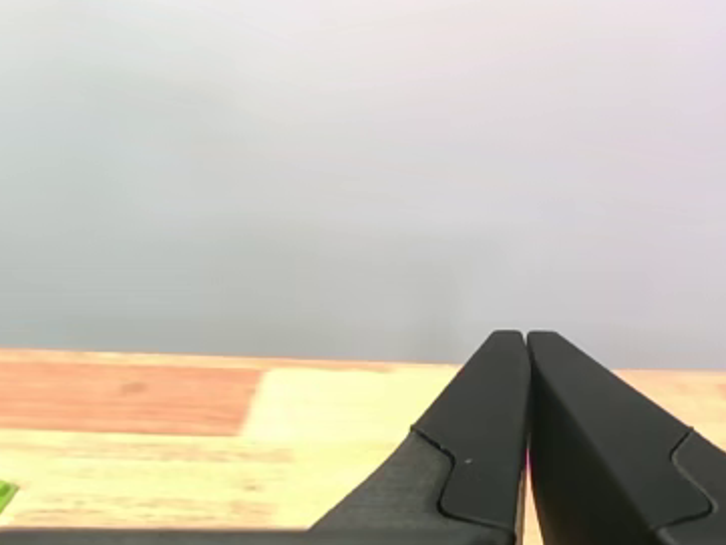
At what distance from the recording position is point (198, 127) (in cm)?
103.2

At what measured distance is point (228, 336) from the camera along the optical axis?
3.747 ft

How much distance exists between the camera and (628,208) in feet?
3.298

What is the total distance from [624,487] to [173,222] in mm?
1059

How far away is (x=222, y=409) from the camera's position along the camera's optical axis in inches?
19.38

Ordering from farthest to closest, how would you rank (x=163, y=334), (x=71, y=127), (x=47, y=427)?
(x=163, y=334), (x=71, y=127), (x=47, y=427)

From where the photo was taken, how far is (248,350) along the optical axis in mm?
1145

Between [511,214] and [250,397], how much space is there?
23.87 inches

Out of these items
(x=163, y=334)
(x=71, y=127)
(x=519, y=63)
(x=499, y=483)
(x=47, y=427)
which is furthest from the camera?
(x=163, y=334)

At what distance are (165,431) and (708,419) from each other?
0.321 metres

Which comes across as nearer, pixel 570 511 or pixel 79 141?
pixel 570 511

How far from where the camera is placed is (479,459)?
6.8 centimetres

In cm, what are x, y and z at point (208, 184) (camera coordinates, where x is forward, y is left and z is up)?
(106.0, 19.9, 11.6)

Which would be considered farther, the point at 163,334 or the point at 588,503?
the point at 163,334

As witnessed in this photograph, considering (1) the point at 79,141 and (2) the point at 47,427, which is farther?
(1) the point at 79,141

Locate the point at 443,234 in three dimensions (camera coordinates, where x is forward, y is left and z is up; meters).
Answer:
(1.050, -0.108, 0.051)

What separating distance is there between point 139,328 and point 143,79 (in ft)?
1.139

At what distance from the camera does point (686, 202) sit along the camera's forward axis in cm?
99.3

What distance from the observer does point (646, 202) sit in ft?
3.280

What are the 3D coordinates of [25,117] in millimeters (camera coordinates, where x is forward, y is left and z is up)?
(1052, 425, 198)

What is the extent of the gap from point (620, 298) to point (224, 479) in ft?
2.478

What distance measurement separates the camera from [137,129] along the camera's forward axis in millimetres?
1042

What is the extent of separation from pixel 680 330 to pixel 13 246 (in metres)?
0.912
